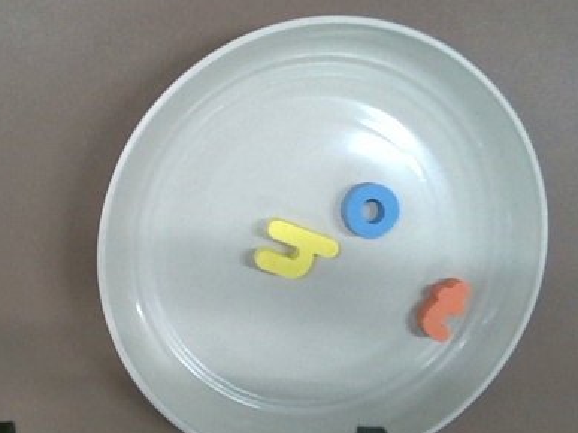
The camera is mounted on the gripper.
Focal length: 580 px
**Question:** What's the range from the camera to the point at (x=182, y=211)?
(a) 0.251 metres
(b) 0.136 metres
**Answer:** (a)

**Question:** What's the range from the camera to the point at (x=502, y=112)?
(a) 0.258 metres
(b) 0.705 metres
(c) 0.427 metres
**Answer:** (a)

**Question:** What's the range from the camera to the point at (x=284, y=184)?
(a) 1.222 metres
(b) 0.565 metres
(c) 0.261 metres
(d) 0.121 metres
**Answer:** (c)

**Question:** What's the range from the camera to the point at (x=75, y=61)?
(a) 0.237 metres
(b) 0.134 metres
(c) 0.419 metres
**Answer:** (a)

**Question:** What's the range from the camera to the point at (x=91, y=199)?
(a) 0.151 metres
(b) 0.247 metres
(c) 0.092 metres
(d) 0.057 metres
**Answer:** (b)

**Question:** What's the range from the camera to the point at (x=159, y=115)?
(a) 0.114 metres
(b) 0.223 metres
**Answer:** (b)

